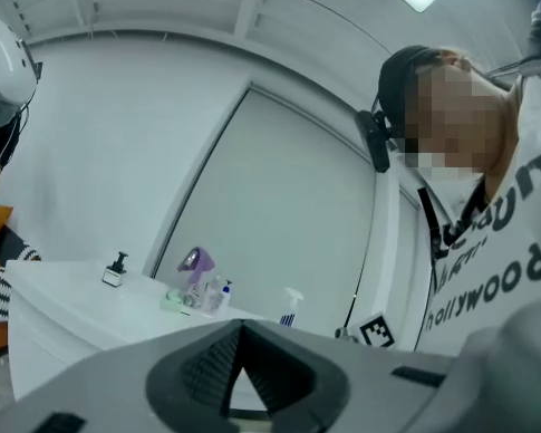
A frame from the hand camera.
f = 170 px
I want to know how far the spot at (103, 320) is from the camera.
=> About 24.9 centimetres
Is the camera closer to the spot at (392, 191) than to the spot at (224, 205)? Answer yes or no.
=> No
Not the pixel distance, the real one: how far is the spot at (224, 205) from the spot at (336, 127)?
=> About 139.4 centimetres
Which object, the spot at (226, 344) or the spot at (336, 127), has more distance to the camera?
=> The spot at (336, 127)
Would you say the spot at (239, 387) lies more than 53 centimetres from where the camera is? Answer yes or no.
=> No
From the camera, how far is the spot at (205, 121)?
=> About 96.4 centimetres
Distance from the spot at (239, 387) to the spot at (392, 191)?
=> About 196.7 centimetres
